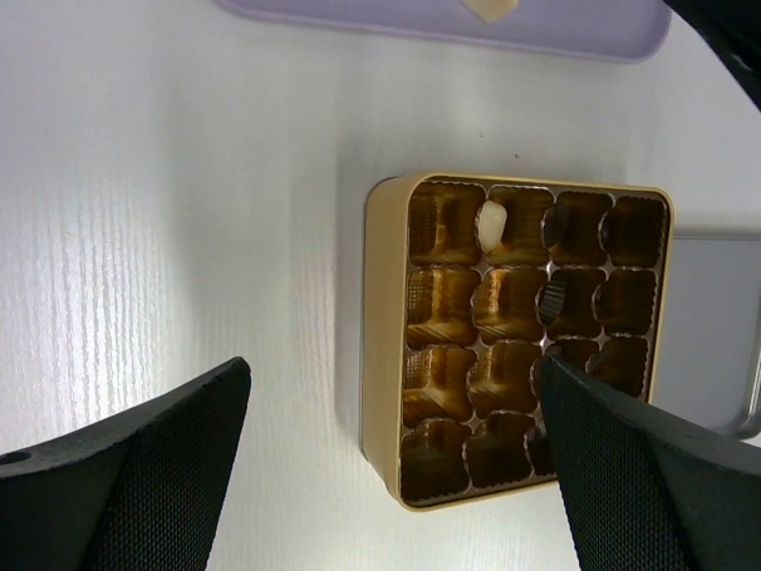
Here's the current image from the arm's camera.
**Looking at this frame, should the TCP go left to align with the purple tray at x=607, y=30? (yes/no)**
no

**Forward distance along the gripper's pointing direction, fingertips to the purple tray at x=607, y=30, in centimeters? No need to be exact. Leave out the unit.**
27

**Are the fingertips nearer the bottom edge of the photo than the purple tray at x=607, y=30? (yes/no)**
yes

